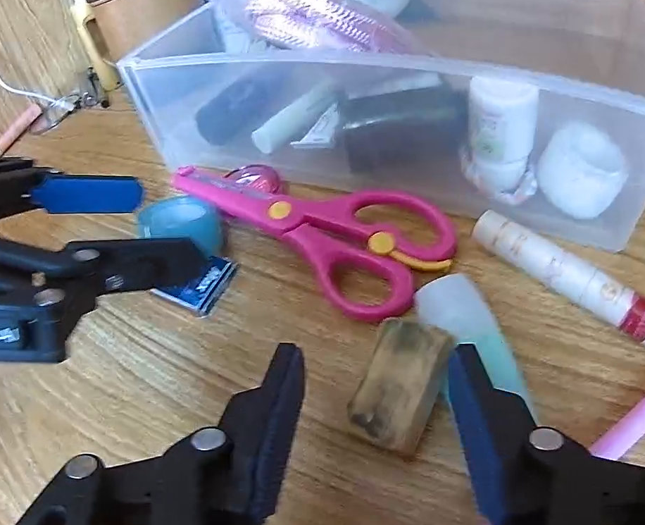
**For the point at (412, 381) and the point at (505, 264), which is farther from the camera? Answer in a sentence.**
The point at (505, 264) lies farther out.

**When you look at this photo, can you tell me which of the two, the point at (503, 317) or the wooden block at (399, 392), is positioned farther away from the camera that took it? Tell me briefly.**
Probably the point at (503, 317).

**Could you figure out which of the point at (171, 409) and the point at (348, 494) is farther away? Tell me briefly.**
the point at (171, 409)

